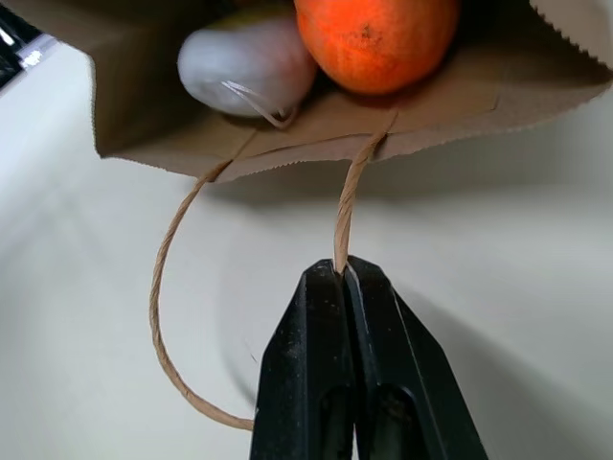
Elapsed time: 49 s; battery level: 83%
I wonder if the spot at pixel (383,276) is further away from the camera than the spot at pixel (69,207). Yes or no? No
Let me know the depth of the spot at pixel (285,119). 181 mm
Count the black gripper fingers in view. Two
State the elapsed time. The elapsed time is 49 s.
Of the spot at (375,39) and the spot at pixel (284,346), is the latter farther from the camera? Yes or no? No
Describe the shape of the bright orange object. Round
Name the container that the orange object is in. A brown paper bag
